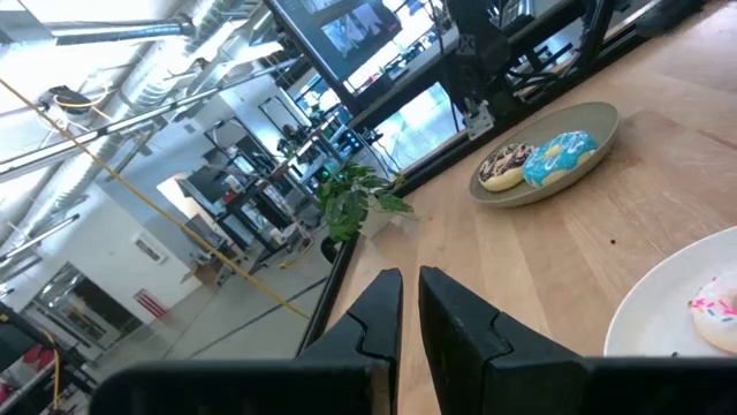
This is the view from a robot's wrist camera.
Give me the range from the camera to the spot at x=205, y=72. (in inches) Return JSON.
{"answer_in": 158}
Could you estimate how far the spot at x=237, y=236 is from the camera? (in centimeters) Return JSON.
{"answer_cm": 386}
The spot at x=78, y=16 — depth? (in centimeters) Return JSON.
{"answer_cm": 274}
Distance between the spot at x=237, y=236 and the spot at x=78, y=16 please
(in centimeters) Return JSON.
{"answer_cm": 219}
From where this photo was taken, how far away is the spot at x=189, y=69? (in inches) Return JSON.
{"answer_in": 155}
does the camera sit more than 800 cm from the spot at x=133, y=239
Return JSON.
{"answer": false}
